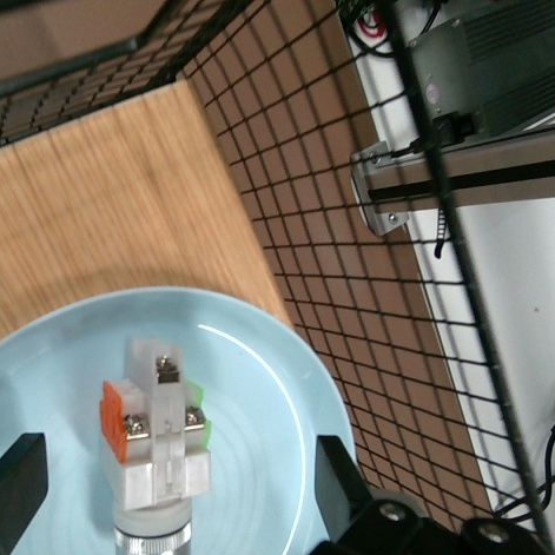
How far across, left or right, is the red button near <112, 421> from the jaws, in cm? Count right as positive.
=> -2
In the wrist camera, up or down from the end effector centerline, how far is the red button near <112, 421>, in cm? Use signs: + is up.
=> 2
